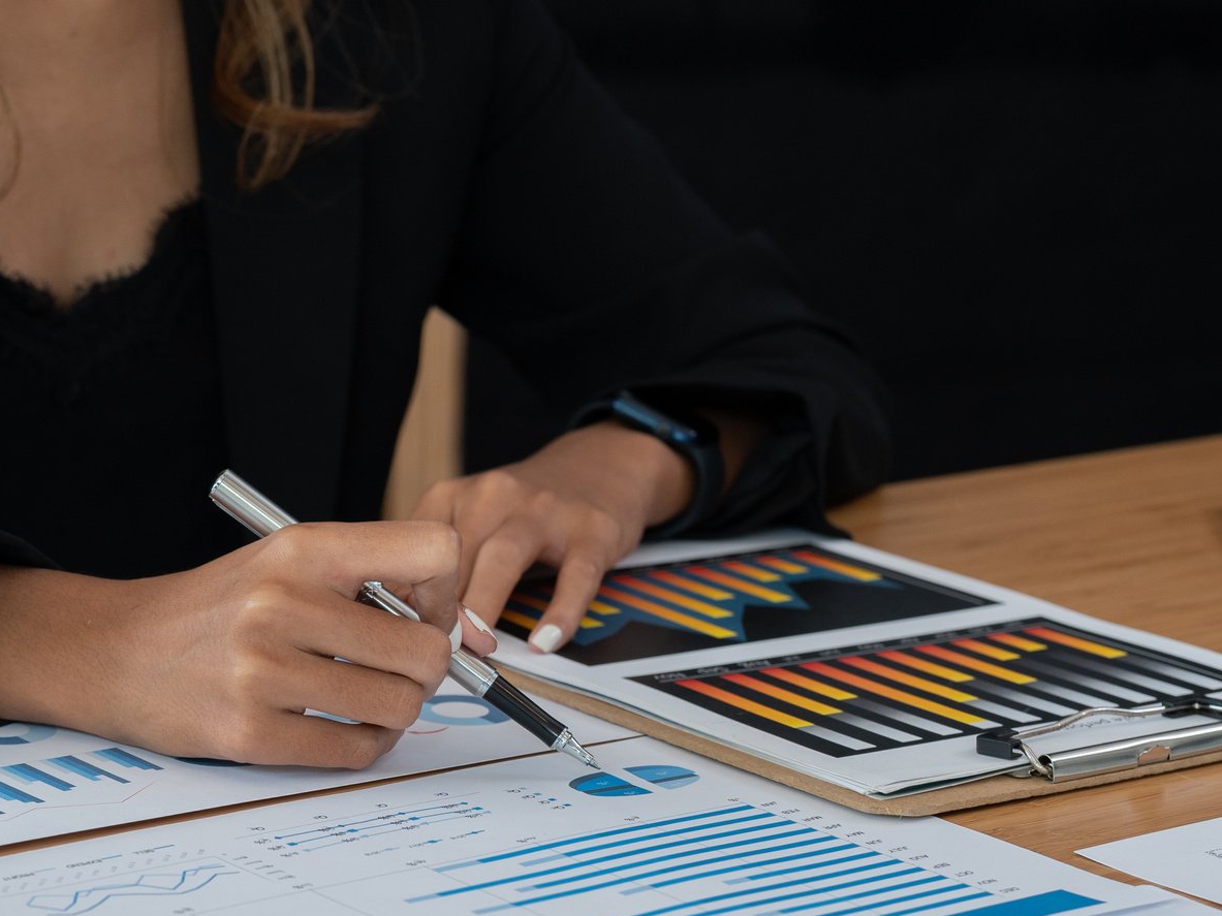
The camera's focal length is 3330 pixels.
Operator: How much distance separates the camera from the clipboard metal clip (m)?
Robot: The camera is 0.978 meters from the clipboard metal clip.
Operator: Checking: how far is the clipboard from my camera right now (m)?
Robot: Maybe 0.972 meters.
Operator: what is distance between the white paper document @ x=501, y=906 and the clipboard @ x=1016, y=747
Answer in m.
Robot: Approximately 0.198 meters.
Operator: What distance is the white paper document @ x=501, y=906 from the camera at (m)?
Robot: The camera is 0.857 meters from the white paper document @ x=501, y=906.
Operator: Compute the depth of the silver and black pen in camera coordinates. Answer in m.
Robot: Close to 0.989 meters.
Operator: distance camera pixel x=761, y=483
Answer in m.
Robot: About 1.269 meters from the camera.
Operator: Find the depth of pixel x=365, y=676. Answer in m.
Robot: I'd estimate 0.957 meters.
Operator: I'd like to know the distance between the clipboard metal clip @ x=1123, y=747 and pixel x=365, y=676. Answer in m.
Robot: About 0.225 meters.
